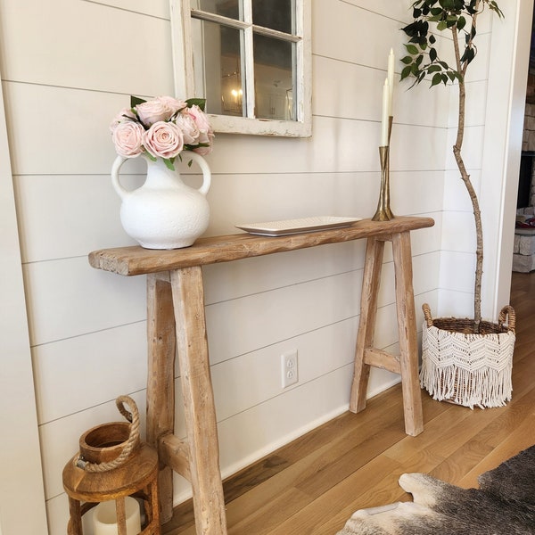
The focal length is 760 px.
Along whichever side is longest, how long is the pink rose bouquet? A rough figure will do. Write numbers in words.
Twenty-six centimetres.

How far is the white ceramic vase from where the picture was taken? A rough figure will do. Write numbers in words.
One hundred ninety-six centimetres.

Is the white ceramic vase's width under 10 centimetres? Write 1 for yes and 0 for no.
0

